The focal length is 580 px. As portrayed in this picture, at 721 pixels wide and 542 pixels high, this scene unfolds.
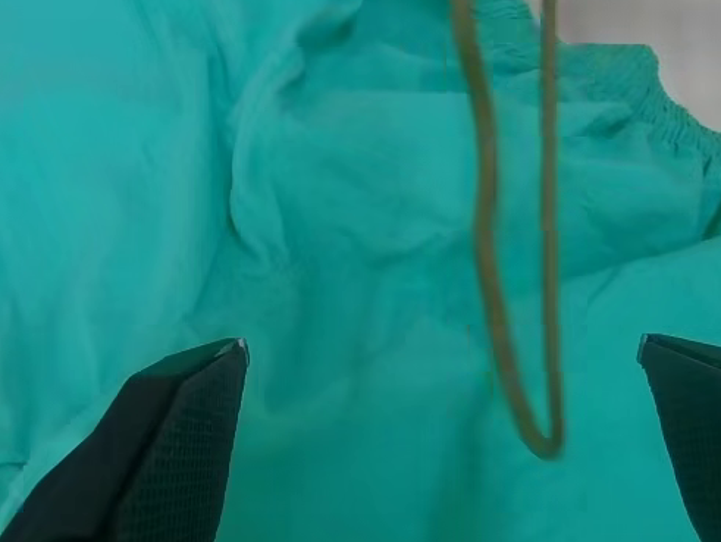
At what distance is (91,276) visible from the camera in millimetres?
177

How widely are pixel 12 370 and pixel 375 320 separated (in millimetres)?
103

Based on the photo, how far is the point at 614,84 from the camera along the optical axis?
22.4 cm

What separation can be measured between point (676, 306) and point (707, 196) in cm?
5.8

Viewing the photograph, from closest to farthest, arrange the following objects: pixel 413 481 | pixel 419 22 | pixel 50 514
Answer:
1. pixel 50 514
2. pixel 413 481
3. pixel 419 22

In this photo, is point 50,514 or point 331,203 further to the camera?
point 331,203

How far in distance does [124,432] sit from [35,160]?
15.8 cm

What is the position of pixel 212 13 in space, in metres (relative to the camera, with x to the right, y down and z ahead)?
(-0.058, -0.102, 0.238)

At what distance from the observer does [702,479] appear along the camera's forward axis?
8.1 cm

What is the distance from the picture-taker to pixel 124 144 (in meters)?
0.200

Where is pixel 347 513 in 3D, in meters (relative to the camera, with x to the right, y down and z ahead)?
(-0.003, 0.062, 0.145)

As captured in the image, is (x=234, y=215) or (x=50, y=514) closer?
(x=50, y=514)

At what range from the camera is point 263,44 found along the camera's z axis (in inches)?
9.00

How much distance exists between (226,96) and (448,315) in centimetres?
12.1

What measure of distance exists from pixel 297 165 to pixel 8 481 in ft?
0.401

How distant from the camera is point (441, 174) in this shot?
0.193 metres

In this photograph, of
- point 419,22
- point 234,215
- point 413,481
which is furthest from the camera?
point 419,22

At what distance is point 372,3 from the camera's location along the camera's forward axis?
251 millimetres

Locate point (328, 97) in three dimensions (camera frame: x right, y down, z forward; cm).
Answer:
(-1.1, -6.1, 21.0)

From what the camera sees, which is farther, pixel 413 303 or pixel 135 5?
pixel 135 5

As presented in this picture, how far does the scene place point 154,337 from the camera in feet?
0.549

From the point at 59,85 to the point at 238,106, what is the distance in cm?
6.4

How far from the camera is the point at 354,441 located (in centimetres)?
15.3
